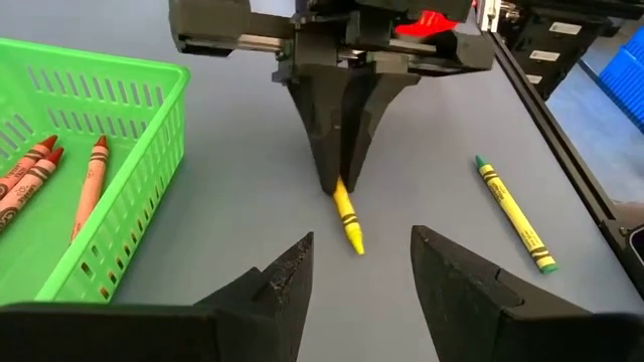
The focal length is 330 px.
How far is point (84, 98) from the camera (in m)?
0.18
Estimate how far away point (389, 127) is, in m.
0.26
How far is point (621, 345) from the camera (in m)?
0.04
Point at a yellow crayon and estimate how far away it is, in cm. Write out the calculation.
Position in the image: (340, 195)
Endpoints: (337, 185), (361, 254)
Apparent size = √((361 - 337)² + (254 - 185)²) = 73 px
Actual size ≈ 4.4 cm
Depth = focal length × actual size / apparent size = 330 × 4.4 / 73 = 19.9 cm
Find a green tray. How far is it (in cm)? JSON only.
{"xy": [78, 95], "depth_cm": 18.3}
